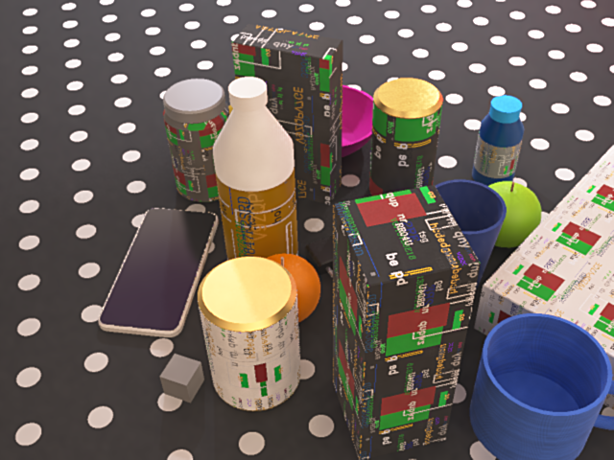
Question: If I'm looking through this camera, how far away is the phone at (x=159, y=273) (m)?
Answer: 0.705 m

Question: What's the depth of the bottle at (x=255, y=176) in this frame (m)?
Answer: 0.610 m

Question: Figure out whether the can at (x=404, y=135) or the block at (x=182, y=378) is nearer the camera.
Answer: The block

